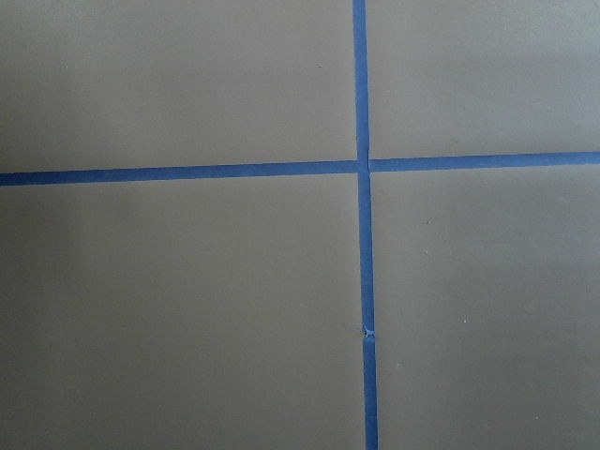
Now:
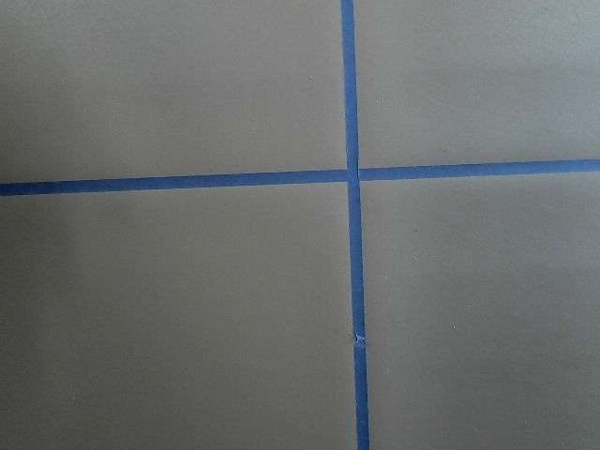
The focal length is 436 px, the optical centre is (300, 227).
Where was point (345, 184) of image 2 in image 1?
[355, 175]
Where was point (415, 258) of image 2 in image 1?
[426, 251]
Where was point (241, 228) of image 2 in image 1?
[248, 220]
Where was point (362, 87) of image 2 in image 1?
[373, 76]
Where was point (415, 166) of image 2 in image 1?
[427, 157]
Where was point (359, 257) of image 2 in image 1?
[369, 250]
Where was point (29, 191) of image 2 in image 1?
[32, 181]
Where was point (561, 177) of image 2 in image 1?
[575, 169]
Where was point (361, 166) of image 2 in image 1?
[372, 157]
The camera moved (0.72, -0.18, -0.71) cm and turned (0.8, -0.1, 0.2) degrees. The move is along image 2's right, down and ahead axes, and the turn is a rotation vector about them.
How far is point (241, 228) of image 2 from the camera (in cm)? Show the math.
Match in image 1: (248, 220)
Lens distortion: small
Corrected for the turn = (248, 220) rotated by (-0.8, 0.1, -0.2) degrees = (249, 226)
Shift in x = 249 - 241 = 8 px, too small to triangulate
Depth by eye: about 35.1 cm
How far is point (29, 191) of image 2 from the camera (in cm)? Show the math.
Match in image 1: (32, 181)
Lens distortion: small
Corrected for the turn = (32, 181) rotated by (-0.8, 0.1, -0.2) degrees = (33, 188)
Shift in x = 33 - 29 = 4 px, too small to triangulate
Depth by eye: about 35.1 cm
